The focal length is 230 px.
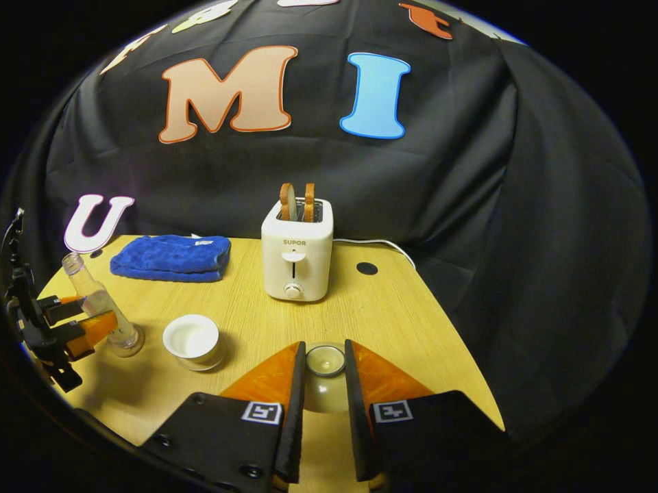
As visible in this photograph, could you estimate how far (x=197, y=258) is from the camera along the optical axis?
449 mm

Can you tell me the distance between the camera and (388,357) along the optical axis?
31.0 centimetres

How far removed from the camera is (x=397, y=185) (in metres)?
0.55

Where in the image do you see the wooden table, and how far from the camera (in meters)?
[368, 315], 0.405 meters

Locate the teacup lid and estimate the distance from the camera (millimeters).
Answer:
[325,360], 126 millimeters

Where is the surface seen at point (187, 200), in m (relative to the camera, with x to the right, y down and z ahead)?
(-0.443, -0.166, 0.578)

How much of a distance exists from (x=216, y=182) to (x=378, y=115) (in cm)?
49.4

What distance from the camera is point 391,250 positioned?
2.164 feet

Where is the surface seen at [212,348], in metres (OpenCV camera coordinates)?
(-0.159, 0.157, 0.240)

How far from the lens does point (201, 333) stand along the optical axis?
266 millimetres

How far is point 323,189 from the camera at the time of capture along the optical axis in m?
0.57

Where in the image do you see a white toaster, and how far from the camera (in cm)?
(296, 249), 35.6 cm

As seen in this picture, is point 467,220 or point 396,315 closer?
point 396,315

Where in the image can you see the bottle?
(100, 307)

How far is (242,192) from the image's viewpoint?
0.58 m

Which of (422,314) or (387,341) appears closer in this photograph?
(387,341)

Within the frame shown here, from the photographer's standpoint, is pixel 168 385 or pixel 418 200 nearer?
pixel 168 385

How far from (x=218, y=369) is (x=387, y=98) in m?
0.74

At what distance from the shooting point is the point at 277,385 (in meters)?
0.09

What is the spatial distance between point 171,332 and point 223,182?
1.587 ft

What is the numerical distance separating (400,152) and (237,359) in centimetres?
62.3
